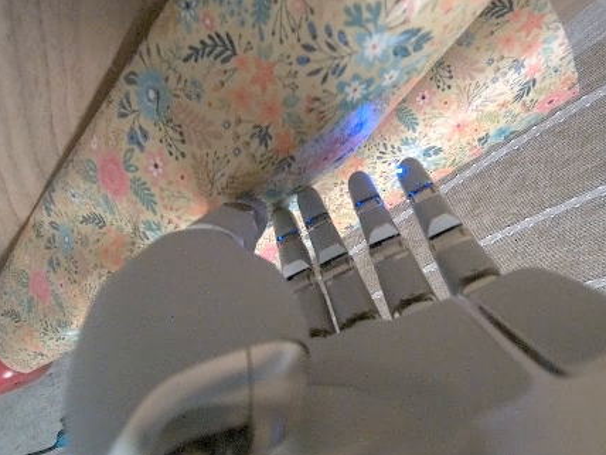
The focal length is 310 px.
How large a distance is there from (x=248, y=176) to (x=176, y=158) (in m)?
0.03

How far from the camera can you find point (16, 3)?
9.9 centimetres

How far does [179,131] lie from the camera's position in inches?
4.54

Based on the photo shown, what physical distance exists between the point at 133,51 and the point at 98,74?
17mm

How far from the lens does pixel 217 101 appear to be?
0.11 metres

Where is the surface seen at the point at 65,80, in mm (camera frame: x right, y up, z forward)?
(-92, 53, 125)

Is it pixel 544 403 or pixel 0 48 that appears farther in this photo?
pixel 0 48

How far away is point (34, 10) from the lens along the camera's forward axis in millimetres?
103

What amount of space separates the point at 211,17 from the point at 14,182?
0.13m

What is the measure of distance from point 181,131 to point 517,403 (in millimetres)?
117

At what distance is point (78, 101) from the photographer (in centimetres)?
13.6

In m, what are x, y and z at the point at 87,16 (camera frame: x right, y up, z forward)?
(-0.074, 0.066, 0.111)

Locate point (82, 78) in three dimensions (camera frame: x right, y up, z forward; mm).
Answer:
(-88, 54, 128)

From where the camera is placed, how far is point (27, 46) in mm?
110

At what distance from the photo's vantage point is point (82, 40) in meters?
0.12

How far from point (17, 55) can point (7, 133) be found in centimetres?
3.8

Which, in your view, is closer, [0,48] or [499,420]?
[499,420]

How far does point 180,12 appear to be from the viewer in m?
0.10

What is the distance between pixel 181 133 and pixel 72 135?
0.07 m

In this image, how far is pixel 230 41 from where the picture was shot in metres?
0.10
